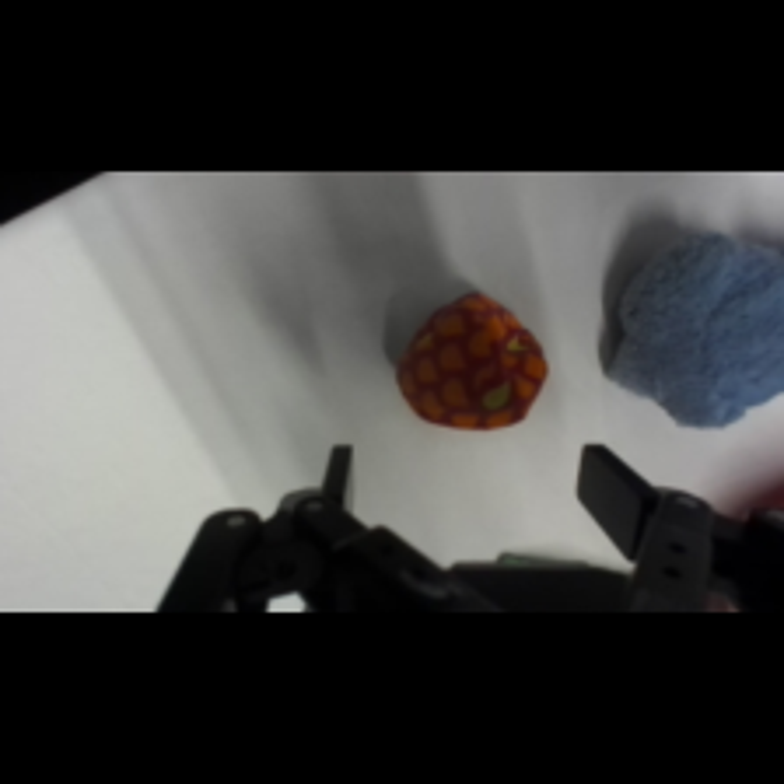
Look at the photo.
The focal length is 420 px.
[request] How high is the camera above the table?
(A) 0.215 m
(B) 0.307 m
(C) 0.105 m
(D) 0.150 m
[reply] (A)
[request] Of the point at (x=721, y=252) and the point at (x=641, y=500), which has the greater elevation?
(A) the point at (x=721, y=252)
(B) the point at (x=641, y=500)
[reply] (B)
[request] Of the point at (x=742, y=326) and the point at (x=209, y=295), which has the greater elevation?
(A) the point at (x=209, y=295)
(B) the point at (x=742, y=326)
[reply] (B)
